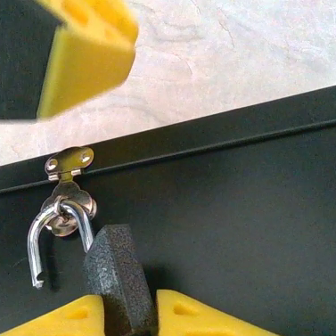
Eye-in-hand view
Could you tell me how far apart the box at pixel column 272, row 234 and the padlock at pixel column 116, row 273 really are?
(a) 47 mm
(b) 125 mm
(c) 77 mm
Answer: a
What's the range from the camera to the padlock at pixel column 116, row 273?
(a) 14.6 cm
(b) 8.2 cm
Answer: b
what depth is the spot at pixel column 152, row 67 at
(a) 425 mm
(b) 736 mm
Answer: a
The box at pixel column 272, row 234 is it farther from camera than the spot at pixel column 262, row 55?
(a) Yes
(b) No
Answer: b
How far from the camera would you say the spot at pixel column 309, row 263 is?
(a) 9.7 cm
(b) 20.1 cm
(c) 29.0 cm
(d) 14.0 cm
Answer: a
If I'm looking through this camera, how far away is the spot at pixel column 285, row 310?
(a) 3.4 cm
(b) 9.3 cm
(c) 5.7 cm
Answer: b
